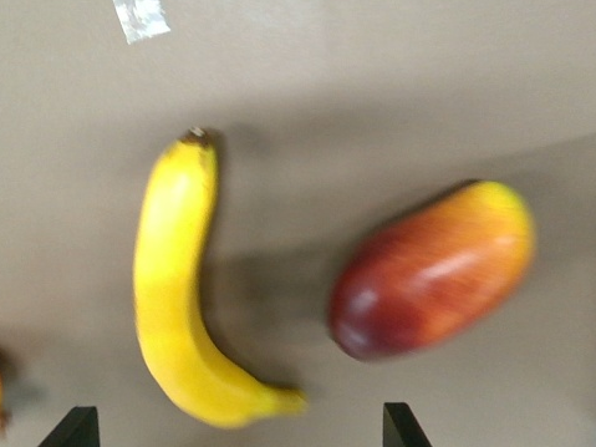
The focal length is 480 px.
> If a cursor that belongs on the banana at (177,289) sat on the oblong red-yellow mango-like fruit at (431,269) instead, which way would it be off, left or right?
right
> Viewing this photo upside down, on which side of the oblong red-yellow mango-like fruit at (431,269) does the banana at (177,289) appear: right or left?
right
